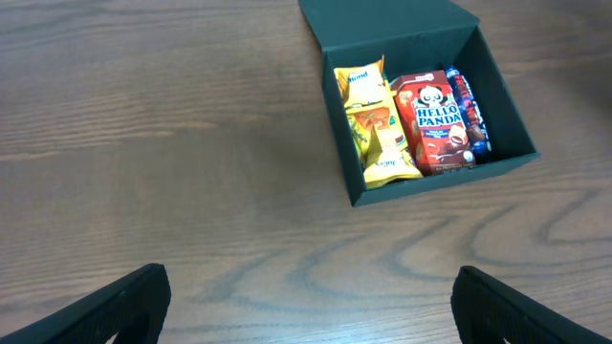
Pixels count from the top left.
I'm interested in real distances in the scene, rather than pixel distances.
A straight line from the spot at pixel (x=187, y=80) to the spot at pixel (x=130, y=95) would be 8.5cm long.
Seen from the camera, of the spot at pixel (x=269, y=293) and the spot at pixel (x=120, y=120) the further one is the spot at pixel (x=120, y=120).
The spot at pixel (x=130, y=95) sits 44.9cm from the camera.
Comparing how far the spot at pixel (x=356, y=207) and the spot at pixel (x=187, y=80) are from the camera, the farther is the spot at pixel (x=187, y=80).
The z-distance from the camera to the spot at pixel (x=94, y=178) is 41.2cm.
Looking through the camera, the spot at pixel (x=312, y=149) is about 41.9cm away.
